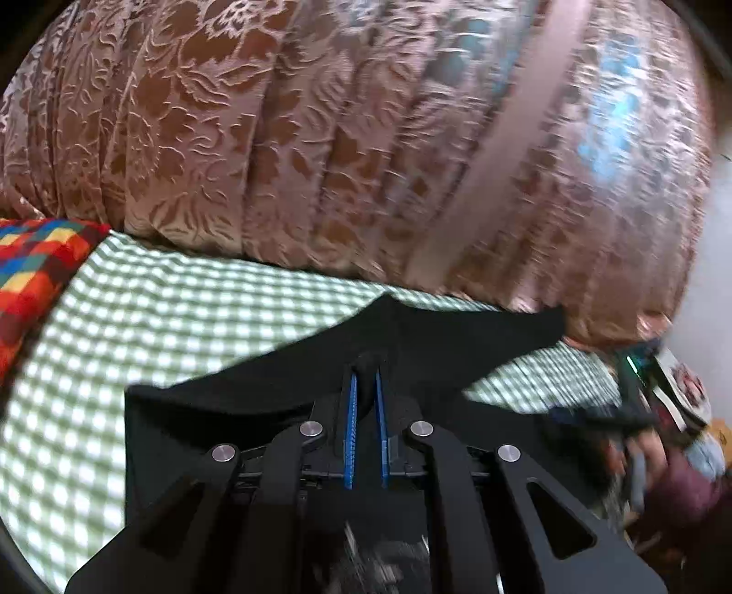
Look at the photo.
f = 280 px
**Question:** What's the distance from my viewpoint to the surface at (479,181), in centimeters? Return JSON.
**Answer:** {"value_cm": 39.7}

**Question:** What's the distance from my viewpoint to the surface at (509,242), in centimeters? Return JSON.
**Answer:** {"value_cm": 52.2}

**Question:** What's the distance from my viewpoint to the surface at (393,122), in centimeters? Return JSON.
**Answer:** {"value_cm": 30.9}

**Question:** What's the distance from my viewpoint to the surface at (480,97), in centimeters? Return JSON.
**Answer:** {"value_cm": 30.3}

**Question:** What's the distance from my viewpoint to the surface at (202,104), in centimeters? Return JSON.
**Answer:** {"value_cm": 23.4}

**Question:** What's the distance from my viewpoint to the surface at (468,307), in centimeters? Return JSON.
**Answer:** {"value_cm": 58.8}

